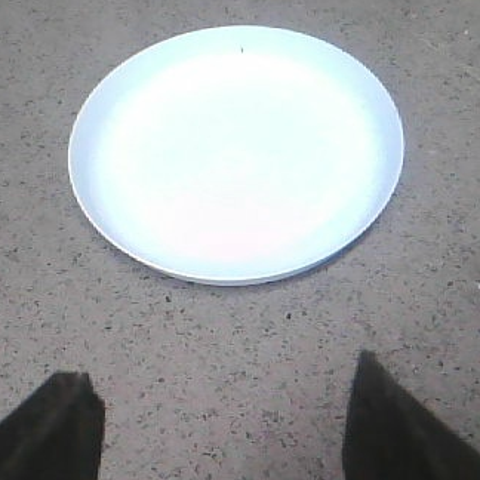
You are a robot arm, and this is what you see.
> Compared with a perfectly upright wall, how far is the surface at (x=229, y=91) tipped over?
88 deg
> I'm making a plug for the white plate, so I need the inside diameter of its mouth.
173 mm
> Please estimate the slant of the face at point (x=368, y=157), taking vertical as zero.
71 deg
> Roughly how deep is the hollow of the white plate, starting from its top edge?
15 mm
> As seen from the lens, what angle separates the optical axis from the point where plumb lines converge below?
35 deg
